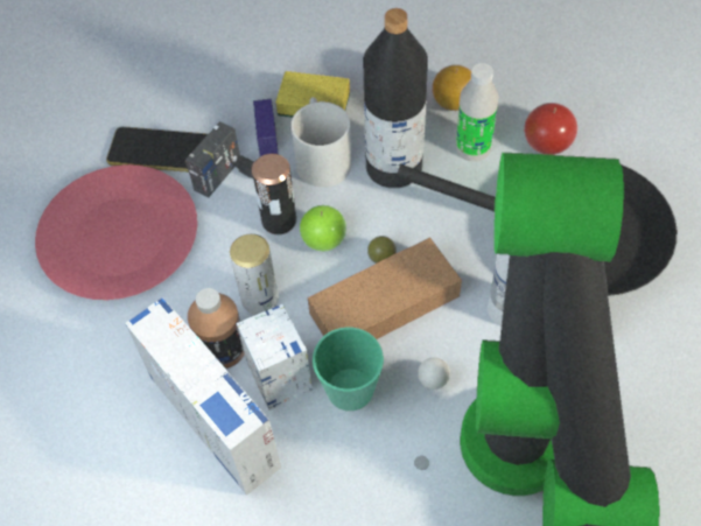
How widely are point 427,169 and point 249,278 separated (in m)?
0.370

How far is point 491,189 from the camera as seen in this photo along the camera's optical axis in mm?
1478

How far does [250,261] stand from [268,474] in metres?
0.272

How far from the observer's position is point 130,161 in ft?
4.976

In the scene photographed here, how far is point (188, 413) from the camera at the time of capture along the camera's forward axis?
121.8 cm

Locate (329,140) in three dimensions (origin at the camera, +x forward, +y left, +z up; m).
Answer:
(1.523, 0.033, 0.191)

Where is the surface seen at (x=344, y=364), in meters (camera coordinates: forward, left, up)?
(1.312, 0.008, -0.136)

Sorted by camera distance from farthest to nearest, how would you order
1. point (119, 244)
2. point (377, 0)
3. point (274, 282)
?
point (377, 0) > point (119, 244) > point (274, 282)

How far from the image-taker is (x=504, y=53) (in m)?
1.626

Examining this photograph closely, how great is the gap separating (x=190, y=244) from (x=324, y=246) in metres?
0.197

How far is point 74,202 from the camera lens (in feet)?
4.831

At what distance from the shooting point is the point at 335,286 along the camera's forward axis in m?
1.340

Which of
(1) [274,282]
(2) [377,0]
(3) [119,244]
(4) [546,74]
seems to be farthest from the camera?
(2) [377,0]

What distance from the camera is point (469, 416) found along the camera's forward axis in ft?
4.090

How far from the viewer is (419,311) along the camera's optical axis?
4.427 feet

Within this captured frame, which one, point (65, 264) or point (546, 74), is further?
point (546, 74)

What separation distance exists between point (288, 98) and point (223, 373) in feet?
1.817

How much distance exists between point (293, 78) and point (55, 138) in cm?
39.2

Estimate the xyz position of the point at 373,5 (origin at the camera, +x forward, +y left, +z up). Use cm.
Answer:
(169.5, -4.1, 44.8)

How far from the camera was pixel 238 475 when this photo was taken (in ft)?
3.869

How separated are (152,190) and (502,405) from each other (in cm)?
67.7

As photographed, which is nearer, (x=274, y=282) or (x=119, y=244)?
(x=274, y=282)
